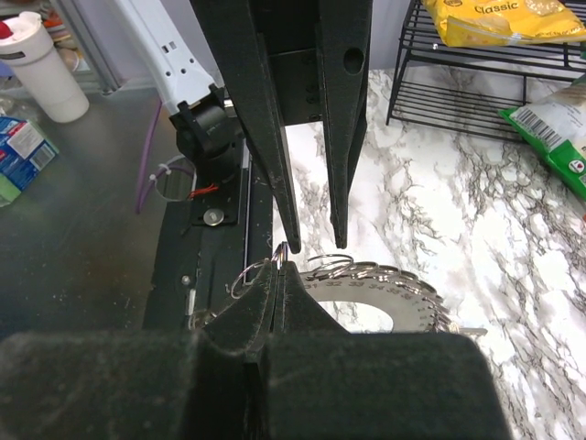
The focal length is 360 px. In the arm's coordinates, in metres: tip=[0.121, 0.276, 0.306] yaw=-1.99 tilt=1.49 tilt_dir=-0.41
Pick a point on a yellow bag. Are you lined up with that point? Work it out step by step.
Yellow bag: pixel (469, 23)
Spot straight below the gripper: (302, 398)
Offset right in the picture ≈ 0.213 m
Offset up in the picture ≈ 0.371 m
Picture right, in the arm's axes = (cos(yaw), sin(yaw)) = (cos(-1.99), sin(-1.99)) = (-0.407, -0.913)
Picture up, in the arm's axes = (-sin(yaw), cos(yaw)) = (0.913, -0.407)
Move = offset right · picture right + offset up · picture up = 0.213 · (-0.407, -0.913) + 0.371 · (0.913, -0.407) = (0.252, -0.345) m
Target = tip + move = (0.121, 0.276) + (0.252, -0.345) = (0.373, -0.069) m
Distance to move = √(0.252² + (-0.345)²) = 0.427 m
Lined up (within 0.02 m)? 0.427 ≥ 0.02, so no
